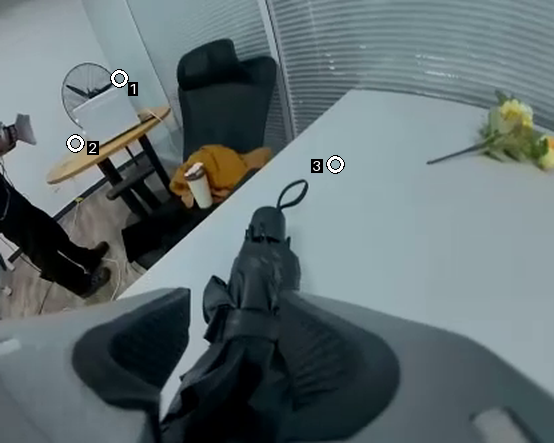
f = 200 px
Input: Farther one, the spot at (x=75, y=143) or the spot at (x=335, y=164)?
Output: The spot at (x=75, y=143) is further.
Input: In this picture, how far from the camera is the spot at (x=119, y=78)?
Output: Approximately 143.9 centimetres.
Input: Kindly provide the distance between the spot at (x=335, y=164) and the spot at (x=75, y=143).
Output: Roughly 284.6 centimetres in a straight line.
